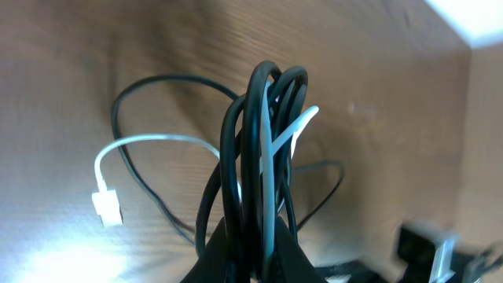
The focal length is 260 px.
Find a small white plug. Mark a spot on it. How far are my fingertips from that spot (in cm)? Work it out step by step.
Where the fingertips would meet: at (251, 232), depth ≈ 9.5 cm
Small white plug: at (105, 200), depth ≈ 24.4 cm
Forward = object depth − fingertip depth = 24.4 − 9.5 = 14.9 cm
Right of the fingertips ≈ -14.1 cm
Down from the fingertips ≈ 2.3 cm
Total distance = √(forward² + right² + down²) = √(14.9² + (-14.1)² + 2.3²) = 20.6 cm
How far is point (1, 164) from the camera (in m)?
0.20
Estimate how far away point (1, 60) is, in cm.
20.2
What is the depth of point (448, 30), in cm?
65.4
